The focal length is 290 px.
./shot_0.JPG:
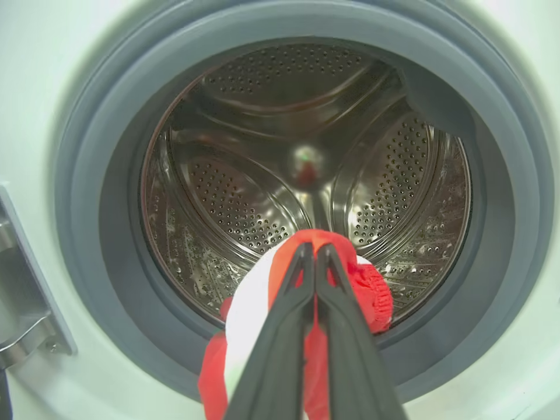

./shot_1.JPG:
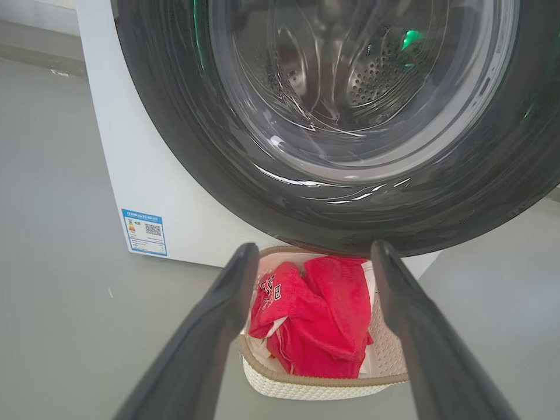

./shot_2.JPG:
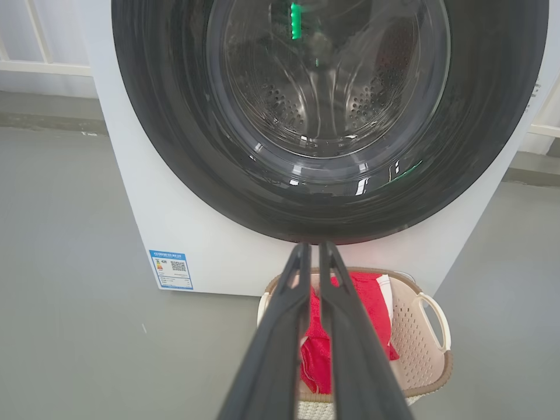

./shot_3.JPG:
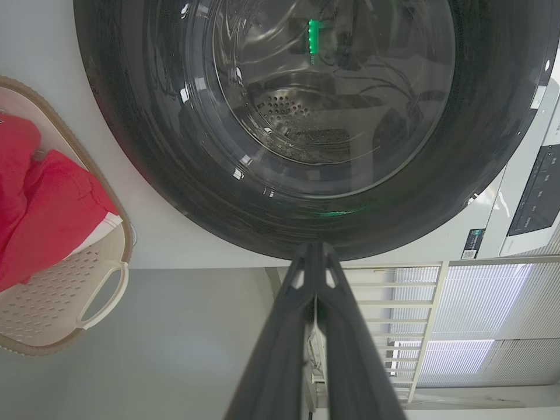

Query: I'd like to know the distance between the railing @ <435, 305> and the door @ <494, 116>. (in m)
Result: 1.698
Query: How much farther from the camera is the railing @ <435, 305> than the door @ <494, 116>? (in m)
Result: 1.357
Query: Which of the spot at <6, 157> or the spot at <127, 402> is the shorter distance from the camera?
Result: spot at <6, 157>
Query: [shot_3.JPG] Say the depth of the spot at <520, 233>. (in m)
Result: 0.426
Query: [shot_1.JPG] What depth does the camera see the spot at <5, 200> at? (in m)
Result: 0.600
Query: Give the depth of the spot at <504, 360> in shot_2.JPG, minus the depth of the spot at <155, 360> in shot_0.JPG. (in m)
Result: 0.285
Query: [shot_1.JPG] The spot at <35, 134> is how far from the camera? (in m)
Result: 0.743
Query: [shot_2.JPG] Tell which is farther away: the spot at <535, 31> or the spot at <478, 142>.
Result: spot at <478, 142>
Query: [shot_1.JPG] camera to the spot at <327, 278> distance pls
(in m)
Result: 0.483
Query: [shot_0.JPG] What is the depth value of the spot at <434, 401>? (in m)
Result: 0.247
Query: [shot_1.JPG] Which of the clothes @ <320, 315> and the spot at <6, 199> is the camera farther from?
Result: spot at <6, 199>
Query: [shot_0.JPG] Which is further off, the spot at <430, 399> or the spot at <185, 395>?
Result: spot at <185, 395>
